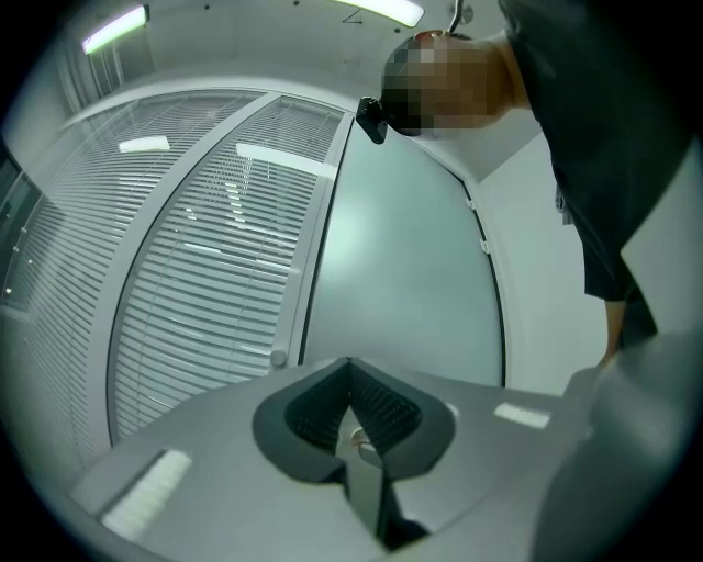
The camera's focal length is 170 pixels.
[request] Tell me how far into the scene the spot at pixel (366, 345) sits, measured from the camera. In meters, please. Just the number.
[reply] 0.348
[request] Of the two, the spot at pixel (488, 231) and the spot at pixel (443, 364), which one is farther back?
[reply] spot at pixel (488, 231)
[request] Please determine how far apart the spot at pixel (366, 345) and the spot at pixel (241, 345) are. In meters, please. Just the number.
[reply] 0.254
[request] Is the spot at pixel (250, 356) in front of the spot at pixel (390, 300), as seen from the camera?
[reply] yes
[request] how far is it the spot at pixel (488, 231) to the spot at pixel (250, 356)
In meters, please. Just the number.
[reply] 1.098
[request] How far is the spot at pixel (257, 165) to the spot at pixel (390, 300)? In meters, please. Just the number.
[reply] 0.534
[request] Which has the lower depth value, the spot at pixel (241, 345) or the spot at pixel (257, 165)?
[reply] spot at pixel (241, 345)
